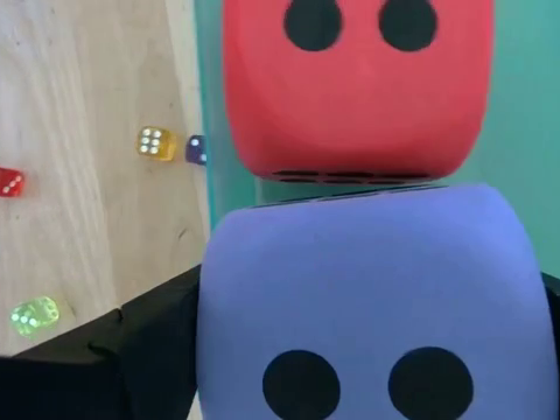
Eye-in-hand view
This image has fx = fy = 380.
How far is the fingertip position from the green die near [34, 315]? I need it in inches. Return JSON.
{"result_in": 6.9}
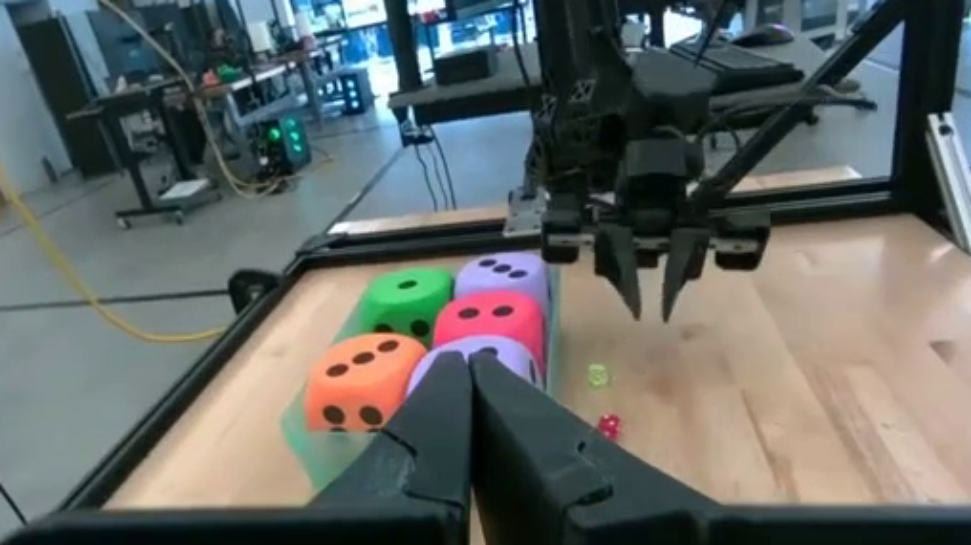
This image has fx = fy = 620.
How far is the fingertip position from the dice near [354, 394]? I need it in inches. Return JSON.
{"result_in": 12.7}
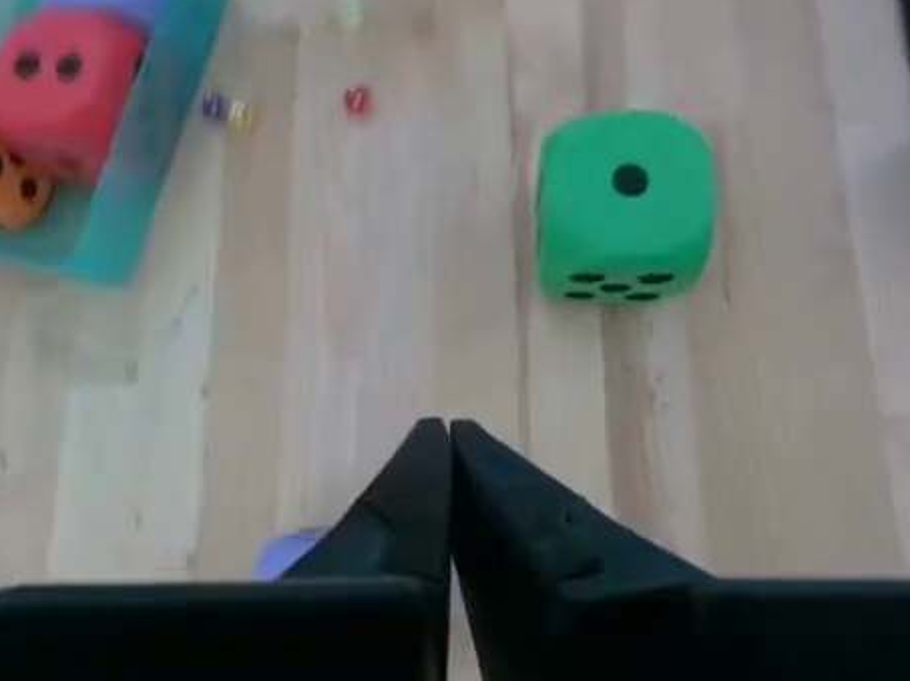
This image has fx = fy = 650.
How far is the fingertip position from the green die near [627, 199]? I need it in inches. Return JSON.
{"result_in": 9.3}
